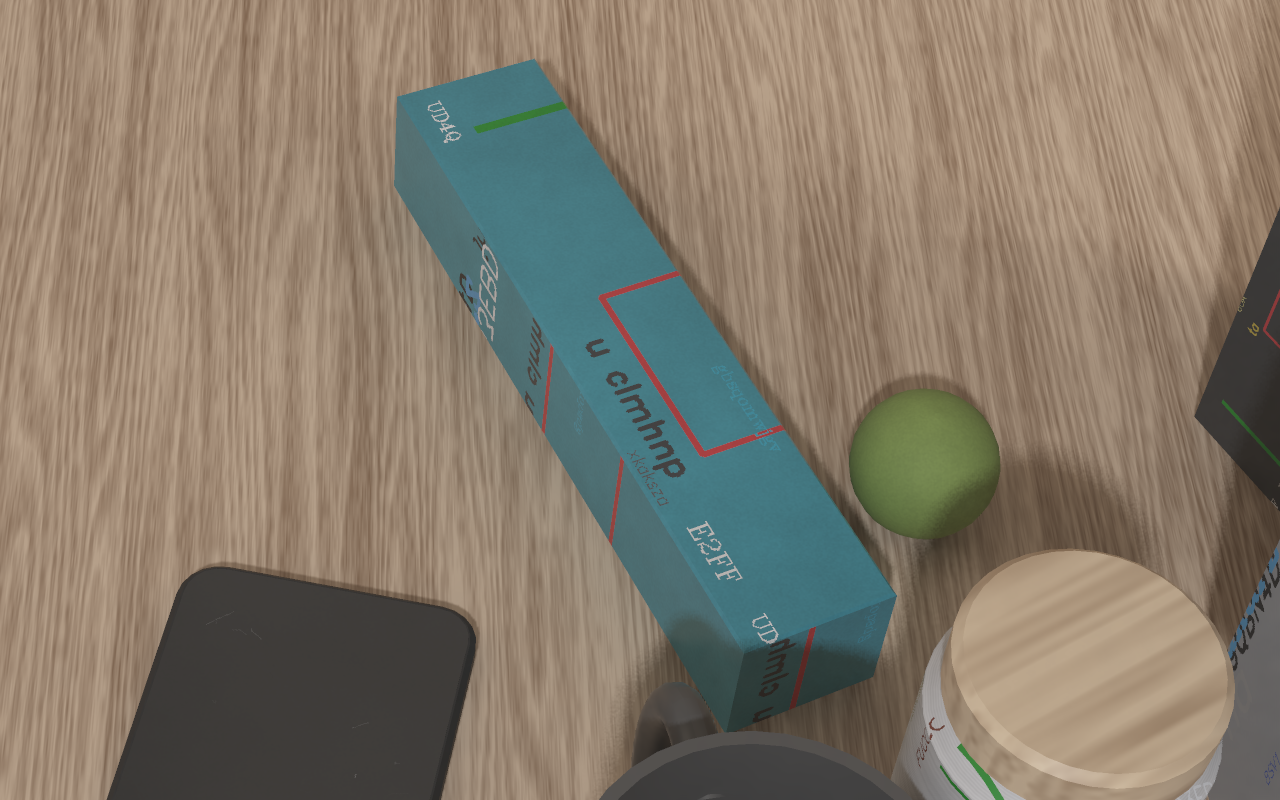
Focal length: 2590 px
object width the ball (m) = 0.039
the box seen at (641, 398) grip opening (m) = 0.056
